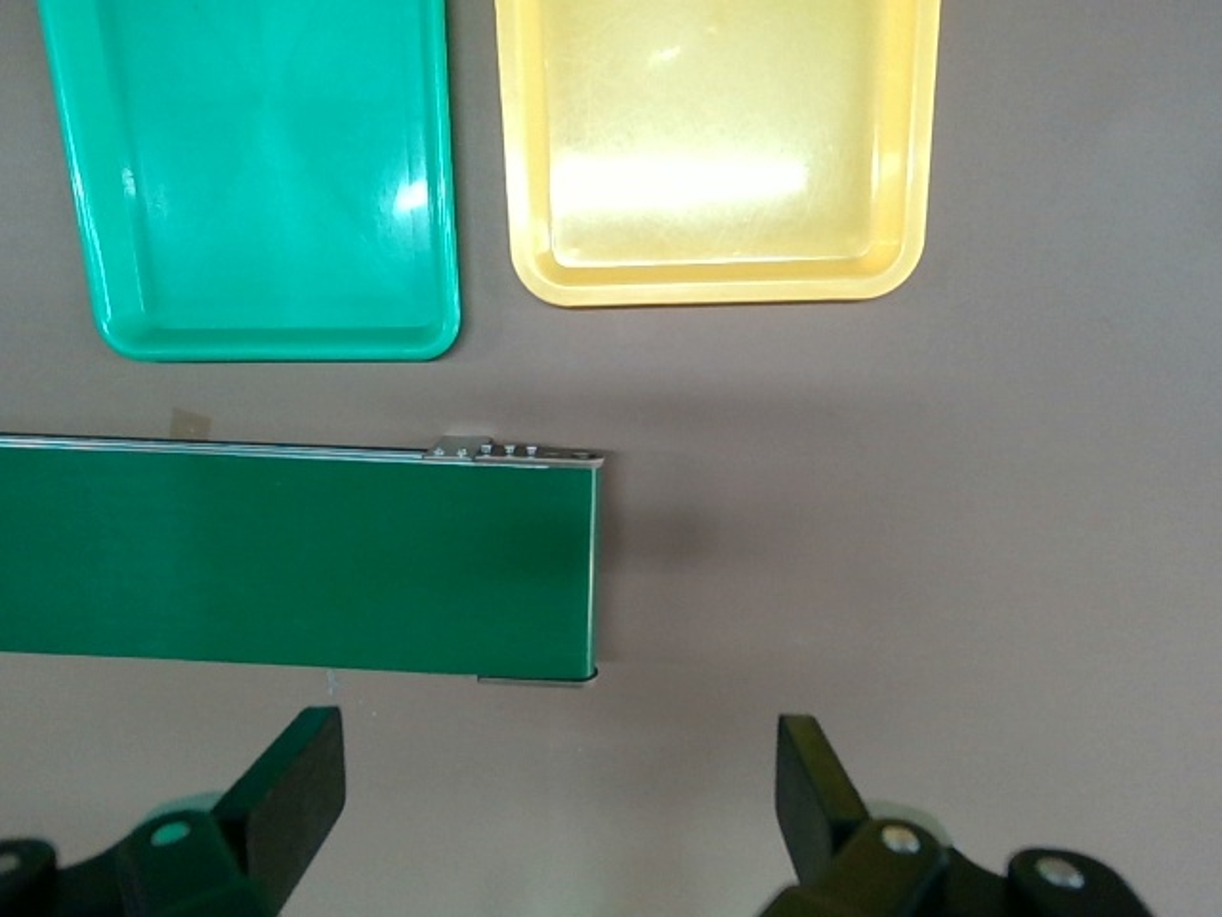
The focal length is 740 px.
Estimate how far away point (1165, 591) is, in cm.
54.7
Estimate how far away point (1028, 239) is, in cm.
49.0
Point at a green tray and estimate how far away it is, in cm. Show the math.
Pixel: (256, 144)
Opposite edges: (71, 180), (451, 180)
Apparent size = 451 - 71 = 380 px
True size: about 25.2 cm
Depth = focal length * true size / apparent size = 740 * 25.2 / 380 = 49.1 cm
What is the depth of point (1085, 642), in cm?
55.9
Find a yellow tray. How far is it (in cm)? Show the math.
Pixel: (711, 151)
Opposite edges: (506, 152), (928, 152)
Apparent size = 928 - 506 = 422 px
True size: about 26.4 cm
Depth = focal length * true size / apparent size = 740 * 26.4 / 422 = 46.3 cm
